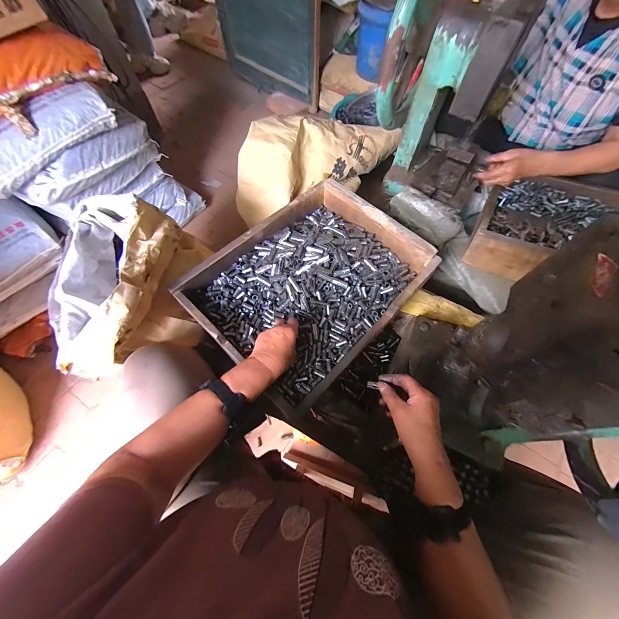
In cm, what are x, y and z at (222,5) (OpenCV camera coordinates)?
(-42.2, -147.5, 133.5)

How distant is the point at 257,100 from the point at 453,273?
159.2 centimetres

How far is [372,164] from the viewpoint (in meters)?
0.94

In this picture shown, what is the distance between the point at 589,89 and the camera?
63.8 centimetres

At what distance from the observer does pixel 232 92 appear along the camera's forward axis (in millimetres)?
1598

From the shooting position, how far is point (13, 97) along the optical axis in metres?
0.65

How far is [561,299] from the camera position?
0.27 m

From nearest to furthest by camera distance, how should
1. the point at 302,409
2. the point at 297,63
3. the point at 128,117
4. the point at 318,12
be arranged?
1. the point at 302,409
2. the point at 128,117
3. the point at 318,12
4. the point at 297,63

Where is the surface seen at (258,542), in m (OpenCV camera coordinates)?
(-0.054, 0.246, 0.290)

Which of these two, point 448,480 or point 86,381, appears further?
point 86,381

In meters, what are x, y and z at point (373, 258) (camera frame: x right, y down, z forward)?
(0.147, -0.116, 0.630)

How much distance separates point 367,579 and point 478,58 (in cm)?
76.8

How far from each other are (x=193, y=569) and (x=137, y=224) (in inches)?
21.06

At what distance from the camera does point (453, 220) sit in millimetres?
676

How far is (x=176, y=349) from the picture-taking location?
478 millimetres

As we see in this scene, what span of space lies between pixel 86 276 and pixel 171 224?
0.759 ft

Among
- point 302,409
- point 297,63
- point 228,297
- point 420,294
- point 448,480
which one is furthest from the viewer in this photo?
point 297,63

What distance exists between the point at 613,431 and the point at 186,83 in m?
2.17

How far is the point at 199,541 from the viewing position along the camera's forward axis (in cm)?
28.0

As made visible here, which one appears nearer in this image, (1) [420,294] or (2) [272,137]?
(1) [420,294]

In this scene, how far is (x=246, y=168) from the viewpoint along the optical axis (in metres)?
0.86

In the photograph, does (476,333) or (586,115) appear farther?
(586,115)

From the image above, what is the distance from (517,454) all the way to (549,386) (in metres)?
0.78
